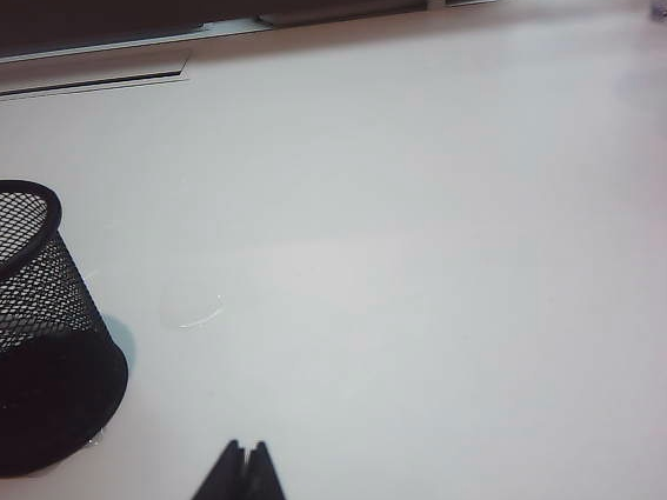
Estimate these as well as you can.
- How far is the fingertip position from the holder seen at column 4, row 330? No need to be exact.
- 6 inches in a straight line.
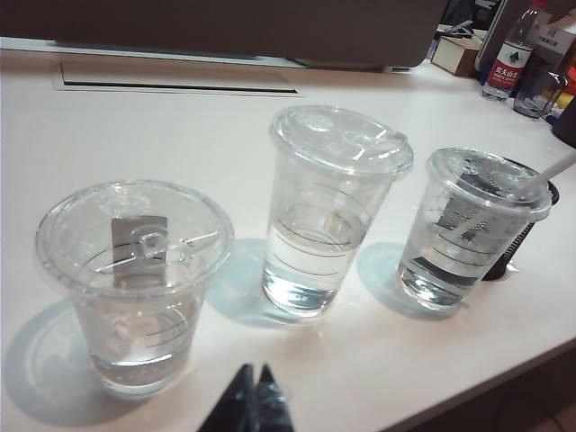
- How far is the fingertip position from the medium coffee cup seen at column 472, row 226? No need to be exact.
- 10 inches in a straight line.
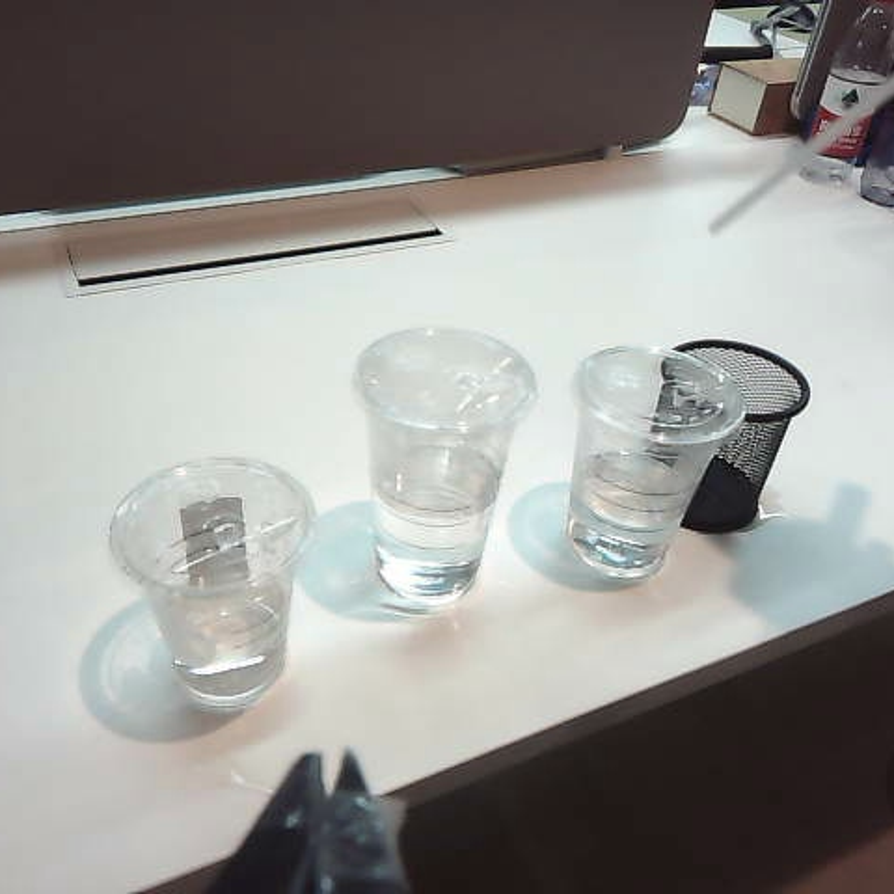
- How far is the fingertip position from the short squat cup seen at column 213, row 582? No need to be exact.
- 12 inches in a straight line.
